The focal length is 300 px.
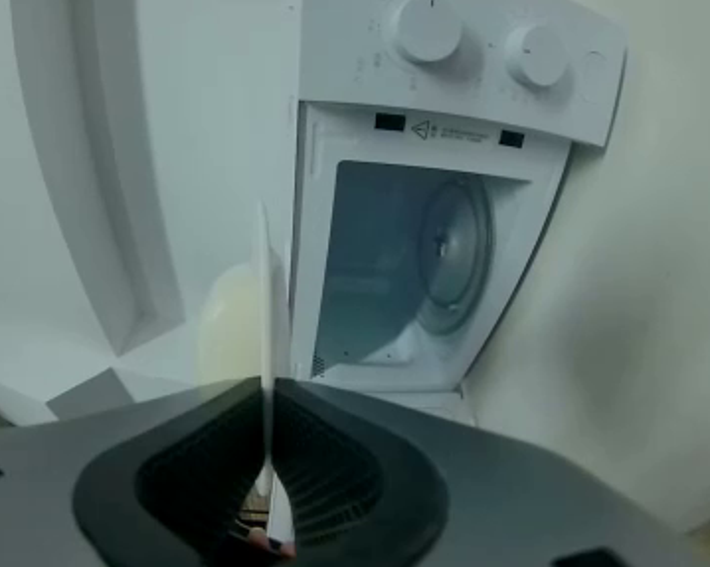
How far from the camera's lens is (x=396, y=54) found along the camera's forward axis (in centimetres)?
14.7

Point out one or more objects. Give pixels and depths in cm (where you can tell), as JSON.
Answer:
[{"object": "food", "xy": [228, 321], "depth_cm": 14.8}, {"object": "plate", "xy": [266, 313]}]

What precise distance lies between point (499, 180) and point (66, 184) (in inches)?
27.97

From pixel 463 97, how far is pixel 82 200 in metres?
0.691

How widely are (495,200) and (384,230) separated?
0.884 feet

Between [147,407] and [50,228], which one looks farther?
[50,228]

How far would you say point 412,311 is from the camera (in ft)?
1.674

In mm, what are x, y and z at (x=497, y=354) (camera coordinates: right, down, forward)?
(178, 90, 375)

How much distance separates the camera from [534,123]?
0.603ft

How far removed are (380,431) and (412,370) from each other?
36.7cm

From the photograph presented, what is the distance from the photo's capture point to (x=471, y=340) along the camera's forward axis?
0.368 meters

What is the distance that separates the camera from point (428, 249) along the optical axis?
18.43 inches

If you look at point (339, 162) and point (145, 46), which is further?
point (145, 46)

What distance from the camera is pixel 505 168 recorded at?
238 mm

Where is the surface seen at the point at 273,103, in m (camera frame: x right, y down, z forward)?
(-0.133, -0.320, 0.457)

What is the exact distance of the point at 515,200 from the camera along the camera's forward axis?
0.277 m

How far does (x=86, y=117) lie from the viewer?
39.1cm

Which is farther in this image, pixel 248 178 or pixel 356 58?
pixel 248 178
